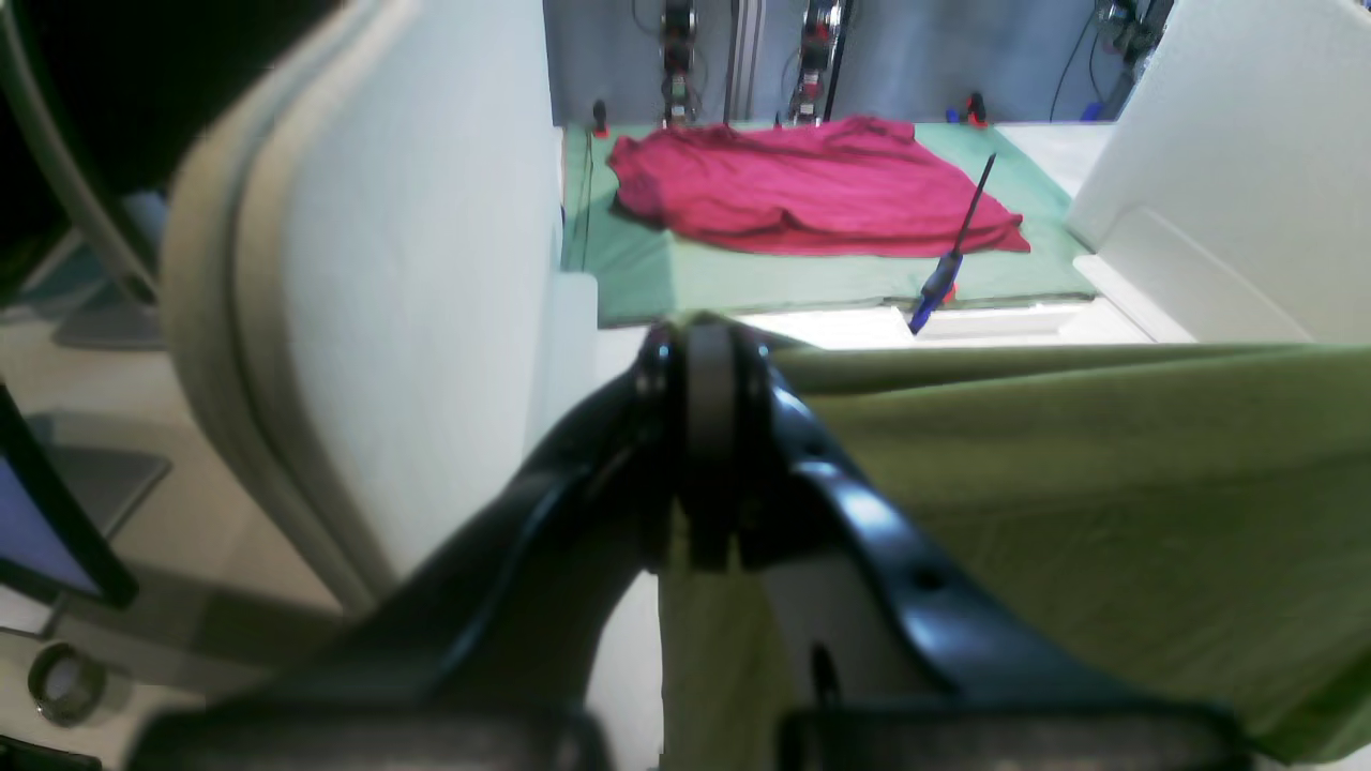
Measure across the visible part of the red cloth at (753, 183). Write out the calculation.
Physical size ~ 62.3 cm
Edge pixels: (619, 181), (973, 188)
Size in pixels = sqrt((973 - 619)**2 + (188 - 181)**2) = 354 px
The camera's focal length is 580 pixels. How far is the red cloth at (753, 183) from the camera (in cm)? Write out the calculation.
Depth = focal length * physical size / size in pixels = 580 * 62.3 / 354 = 102.1 cm
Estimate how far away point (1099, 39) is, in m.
1.212
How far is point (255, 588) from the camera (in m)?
0.569
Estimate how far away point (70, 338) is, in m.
0.808
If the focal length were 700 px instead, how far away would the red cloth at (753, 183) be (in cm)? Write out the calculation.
Depth = focal length * physical size / size in pixels = 700 * 62.3 / 354 = 123.2 cm
